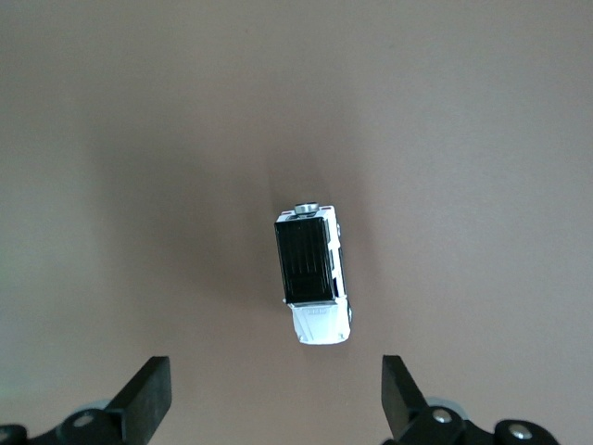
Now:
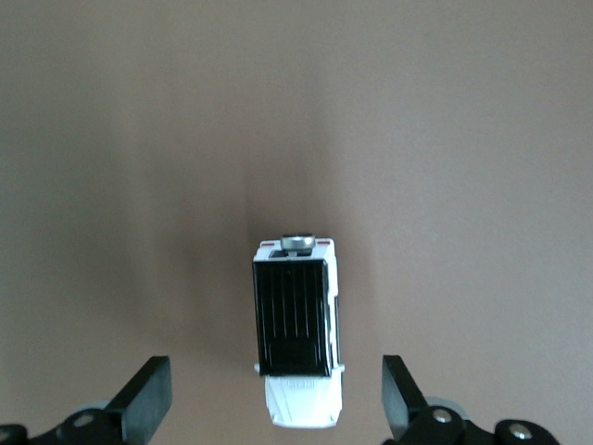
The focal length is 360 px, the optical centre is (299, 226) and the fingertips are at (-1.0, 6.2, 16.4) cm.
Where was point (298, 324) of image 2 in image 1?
[308, 263]
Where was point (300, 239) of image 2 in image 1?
[307, 206]
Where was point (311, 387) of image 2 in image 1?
[324, 312]
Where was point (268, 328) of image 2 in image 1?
[288, 268]
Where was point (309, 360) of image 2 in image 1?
[318, 289]
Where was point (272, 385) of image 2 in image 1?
[297, 312]
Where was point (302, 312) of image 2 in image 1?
[310, 255]
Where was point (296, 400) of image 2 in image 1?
[314, 323]
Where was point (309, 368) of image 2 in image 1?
[319, 295]
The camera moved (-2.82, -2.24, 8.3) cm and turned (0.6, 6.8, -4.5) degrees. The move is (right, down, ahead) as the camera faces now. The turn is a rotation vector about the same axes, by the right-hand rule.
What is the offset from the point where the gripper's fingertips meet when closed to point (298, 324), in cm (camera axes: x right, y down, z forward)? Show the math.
Same point in image 1: (308, 263)
Lens distortion: small
Without the rotation = (308, 263) rotated by (-0.6, -6.8, 4.5) degrees = (262, 266)
Disparity in y = 266 - 324 = -58 px
Pixels from centre = 266 - 226 = 40 px
Depth = (focal length * move down - pixels from centre * move ahead) / disparity = (360 * (-2.24) - 40 * 8.3) / (-58) = (-806.4 - 332) / (-58) = -1138.4 / (-58) = 19.6 cm
Right of the camera = (x - centre x) * depth / focal length = (298 - 299) * 19.6 / 360 = -0.1 cm
Down from the camera = (y - centre y) * depth / focal length = (324 - 226) * 19.6 / 360 = 5.3 cm
Offset = (right, down, depth) - fingertips = (-0.1, 5.3, 19.6) - (-1.0, 6.2, 16.4) = (0.9, -0.9, 3.2) cm
Between the fingers? no
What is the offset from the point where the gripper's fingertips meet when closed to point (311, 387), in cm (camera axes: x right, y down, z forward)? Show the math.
Same point in image 1: (324, 312)
Lens distortion: small
Without the rotation = (324, 312) rotated by (-0.6, -6.8, 4.5) degrees = (274, 316)
Disparity in y = 316 - 387 = -71 px
Pixels from centre = 316 - 226 = 90 px
Depth = (focal length * move down - pixels from centre * move ahead) / disparity = (360 * (-2.24) - 90 * 8.3) / (-71) = (-806.4 - 747) / (-71) = -1553.4 / (-71) = 21.9 cm
Right of the camera = (x - centre x) * depth / focal length = (311 - 299) * 21.9 / 360 = 0.7 cm
Down from the camera = (y - centre y) * depth / focal length = (387 - 226) * 21.9 / 360 = 9.8 cm
Offset = (right, down, depth) - fingertips = (0.7, 9.8, 21.9) - (-1.0, 6.2, 16.4) = (1.7, 3.6, 5.5) cm
Between the fingers? no
